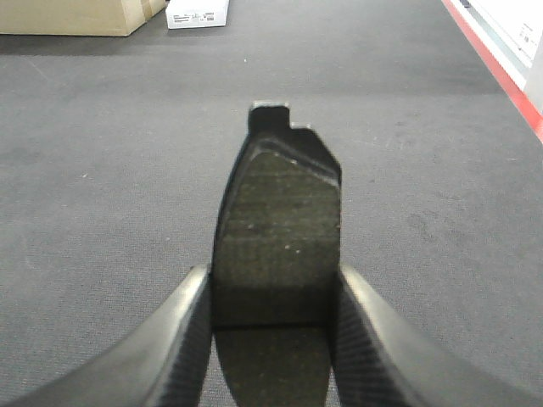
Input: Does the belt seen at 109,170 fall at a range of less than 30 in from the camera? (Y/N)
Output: Y
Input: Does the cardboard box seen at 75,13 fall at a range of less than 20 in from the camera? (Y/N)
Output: N
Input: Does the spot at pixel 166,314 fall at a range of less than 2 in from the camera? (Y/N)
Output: N
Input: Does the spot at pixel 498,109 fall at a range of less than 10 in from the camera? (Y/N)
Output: N
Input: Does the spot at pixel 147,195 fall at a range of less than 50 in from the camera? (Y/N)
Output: Y
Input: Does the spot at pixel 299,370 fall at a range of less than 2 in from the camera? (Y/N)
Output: N
